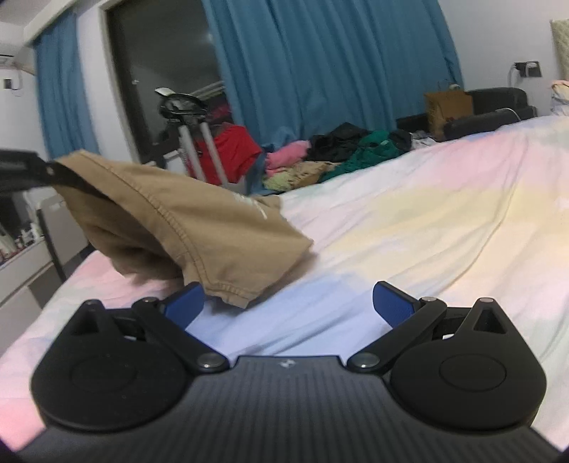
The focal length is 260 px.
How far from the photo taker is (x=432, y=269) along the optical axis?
24.8 cm

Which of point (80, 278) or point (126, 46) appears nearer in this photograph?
point (80, 278)

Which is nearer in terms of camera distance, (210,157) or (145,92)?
(210,157)

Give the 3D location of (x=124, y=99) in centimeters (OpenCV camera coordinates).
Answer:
(-120.7, -89.2, 151.5)

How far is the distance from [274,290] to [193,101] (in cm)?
115.9

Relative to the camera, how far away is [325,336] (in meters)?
0.217

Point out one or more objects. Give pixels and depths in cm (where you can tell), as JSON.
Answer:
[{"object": "bed", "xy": [427, 221], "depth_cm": 33.3}, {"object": "tan garment", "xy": [185, 228]}]

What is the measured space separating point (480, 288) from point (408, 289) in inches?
2.99

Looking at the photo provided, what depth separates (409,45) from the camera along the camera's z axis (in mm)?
1351

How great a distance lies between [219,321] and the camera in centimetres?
26.8

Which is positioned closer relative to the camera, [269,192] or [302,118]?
[269,192]

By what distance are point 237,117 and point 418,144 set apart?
1004 millimetres

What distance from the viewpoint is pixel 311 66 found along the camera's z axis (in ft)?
4.654

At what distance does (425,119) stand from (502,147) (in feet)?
3.982

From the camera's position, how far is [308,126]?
60.63 inches

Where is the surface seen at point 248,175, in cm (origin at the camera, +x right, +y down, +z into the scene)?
(-21.5, -24.7, 138.9)

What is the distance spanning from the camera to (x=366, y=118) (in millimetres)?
1517

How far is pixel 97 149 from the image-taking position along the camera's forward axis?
1487 millimetres
